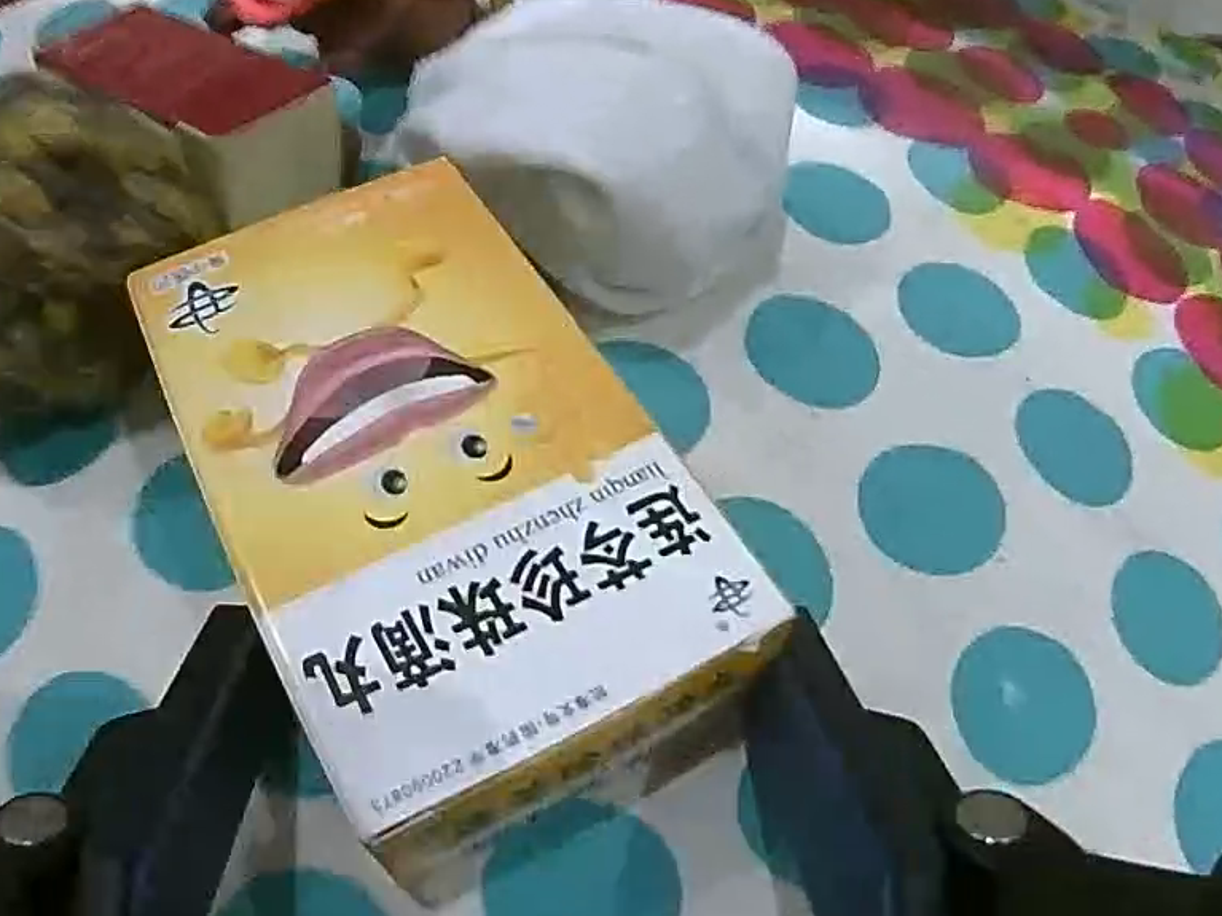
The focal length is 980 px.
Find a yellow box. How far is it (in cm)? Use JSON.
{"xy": [446, 473], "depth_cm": 10.9}
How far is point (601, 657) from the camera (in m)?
0.096
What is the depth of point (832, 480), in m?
0.147
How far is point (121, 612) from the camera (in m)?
0.132
